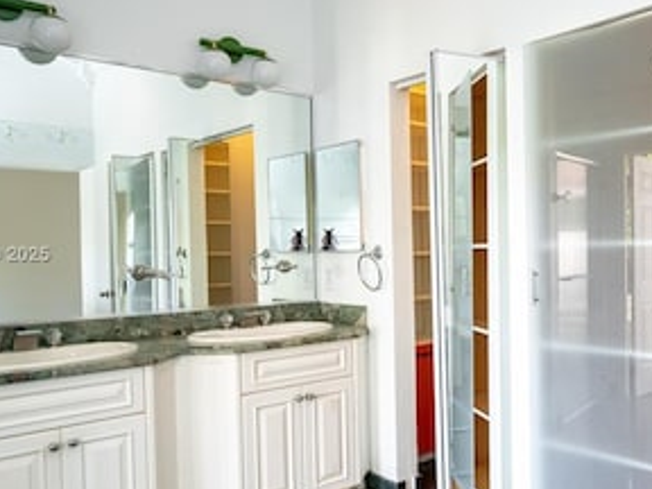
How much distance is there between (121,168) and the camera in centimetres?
332

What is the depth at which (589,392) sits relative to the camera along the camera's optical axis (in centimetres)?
223

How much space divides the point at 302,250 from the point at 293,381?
0.89 metres

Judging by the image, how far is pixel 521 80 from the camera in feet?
8.09

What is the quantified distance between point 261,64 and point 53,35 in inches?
38.0

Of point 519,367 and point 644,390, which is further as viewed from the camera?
point 519,367

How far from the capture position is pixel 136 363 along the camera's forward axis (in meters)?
2.78

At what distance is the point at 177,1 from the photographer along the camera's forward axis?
3530 mm

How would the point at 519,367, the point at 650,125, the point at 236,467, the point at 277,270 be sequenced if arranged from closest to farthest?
the point at 650,125 < the point at 519,367 < the point at 236,467 < the point at 277,270

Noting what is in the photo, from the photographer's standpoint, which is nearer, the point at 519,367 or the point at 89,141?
the point at 519,367

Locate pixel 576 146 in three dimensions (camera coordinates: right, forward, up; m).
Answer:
(0.93, 2.24, 0.37)

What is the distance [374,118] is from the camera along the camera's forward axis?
340 centimetres

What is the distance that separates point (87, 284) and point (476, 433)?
1890 mm

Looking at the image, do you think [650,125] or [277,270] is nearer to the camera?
[650,125]

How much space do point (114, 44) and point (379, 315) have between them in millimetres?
1801

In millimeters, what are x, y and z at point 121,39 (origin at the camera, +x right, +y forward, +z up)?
(-909, 3386, 964)

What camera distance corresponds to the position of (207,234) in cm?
364

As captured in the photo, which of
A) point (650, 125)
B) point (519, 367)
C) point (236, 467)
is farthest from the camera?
point (236, 467)

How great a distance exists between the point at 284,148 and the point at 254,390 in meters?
1.42

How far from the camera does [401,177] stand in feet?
10.9

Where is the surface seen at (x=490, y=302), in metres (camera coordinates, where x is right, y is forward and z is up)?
(0.70, 2.64, -0.25)

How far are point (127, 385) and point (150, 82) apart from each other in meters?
1.51

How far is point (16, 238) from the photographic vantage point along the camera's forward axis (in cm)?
308
